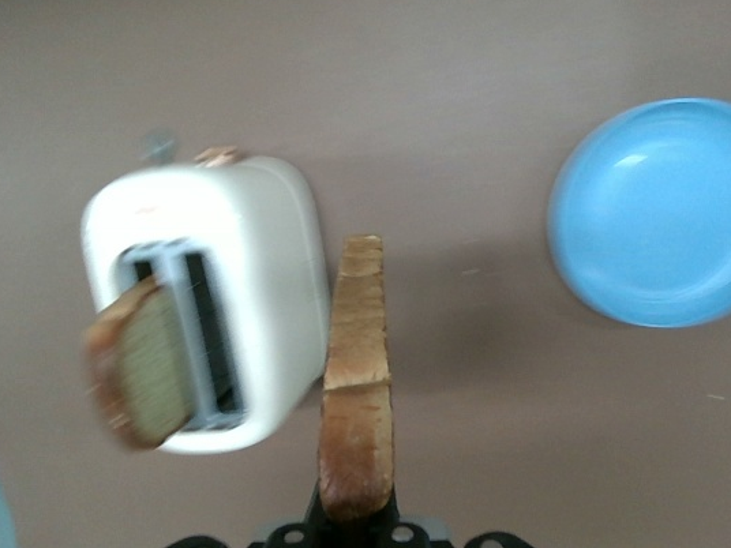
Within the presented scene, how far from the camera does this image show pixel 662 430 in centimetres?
50.7

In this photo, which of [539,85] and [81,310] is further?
[81,310]

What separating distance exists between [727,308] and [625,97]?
208 mm

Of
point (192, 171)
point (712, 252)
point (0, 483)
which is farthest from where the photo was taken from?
point (0, 483)

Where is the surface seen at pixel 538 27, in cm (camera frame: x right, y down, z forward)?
(14.9, -21.3, 45.5)

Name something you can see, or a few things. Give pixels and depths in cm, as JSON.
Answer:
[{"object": "bread slice", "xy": [357, 375], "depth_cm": 14.0}]

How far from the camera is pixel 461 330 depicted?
1.718ft

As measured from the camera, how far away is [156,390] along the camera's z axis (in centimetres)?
37.2

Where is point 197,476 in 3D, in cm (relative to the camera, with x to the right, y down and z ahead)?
(-19.7, 23.7, 61.7)

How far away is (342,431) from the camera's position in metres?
0.126

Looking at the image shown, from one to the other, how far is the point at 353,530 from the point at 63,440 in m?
0.649

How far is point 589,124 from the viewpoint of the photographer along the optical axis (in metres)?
0.462

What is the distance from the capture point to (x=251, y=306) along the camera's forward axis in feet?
1.258

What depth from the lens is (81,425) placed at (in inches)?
24.85

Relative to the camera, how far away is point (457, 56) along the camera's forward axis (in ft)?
1.548

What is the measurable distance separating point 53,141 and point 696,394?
693 millimetres

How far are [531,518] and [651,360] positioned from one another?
213 millimetres

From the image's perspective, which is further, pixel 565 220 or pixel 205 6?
pixel 205 6
